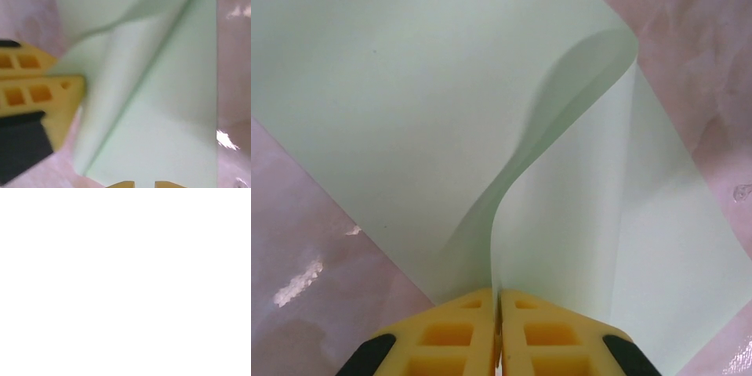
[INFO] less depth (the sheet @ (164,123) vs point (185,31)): point (185,31)
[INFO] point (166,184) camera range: 8 cm
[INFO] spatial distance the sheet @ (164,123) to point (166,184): 4 cm
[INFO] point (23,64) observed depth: 13 cm
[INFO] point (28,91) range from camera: 12 cm
